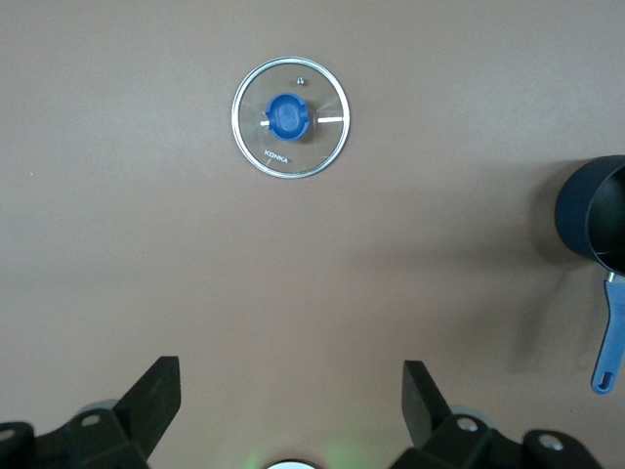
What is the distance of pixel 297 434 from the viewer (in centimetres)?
67.9

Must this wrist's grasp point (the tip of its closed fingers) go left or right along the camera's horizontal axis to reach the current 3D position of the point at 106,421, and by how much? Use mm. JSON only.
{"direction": "left", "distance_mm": 47}

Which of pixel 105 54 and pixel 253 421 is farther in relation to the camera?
pixel 253 421

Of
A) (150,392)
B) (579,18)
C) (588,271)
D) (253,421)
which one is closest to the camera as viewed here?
(150,392)

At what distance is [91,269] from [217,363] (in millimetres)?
262

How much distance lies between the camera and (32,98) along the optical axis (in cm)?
56.2

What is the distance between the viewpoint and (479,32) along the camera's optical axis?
0.53 metres

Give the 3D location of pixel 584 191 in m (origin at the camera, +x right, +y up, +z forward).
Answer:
(0.366, 0.065, 0.511)

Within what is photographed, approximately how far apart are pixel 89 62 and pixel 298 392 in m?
0.62

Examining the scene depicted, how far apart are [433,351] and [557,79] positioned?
45.6cm

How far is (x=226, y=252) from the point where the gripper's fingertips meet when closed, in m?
0.47

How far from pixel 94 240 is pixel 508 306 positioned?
68.3cm

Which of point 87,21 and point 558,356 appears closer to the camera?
point 87,21

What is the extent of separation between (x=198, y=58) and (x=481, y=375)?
68.1 centimetres

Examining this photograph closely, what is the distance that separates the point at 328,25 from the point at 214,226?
34.0cm

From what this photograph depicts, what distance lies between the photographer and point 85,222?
60.2 cm

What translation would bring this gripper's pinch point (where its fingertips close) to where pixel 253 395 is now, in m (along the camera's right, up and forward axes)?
(-0.099, -0.213, 0.499)

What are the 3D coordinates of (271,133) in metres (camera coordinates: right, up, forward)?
(-0.060, 0.144, 0.518)

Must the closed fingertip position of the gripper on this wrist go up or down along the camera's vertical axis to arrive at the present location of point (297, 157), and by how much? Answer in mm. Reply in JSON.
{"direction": "up", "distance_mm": 184}

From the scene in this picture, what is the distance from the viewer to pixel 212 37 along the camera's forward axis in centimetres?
53.8

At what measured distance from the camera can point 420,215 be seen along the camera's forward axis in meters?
0.59

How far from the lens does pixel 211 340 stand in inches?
25.28

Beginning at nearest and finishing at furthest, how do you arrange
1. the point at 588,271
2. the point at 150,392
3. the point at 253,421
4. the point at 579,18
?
the point at 150,392
the point at 579,18
the point at 588,271
the point at 253,421

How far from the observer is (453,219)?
588 millimetres

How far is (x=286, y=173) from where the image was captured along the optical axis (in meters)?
0.58

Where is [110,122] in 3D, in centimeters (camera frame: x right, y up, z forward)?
(-30.9, 17.5, 56.7)
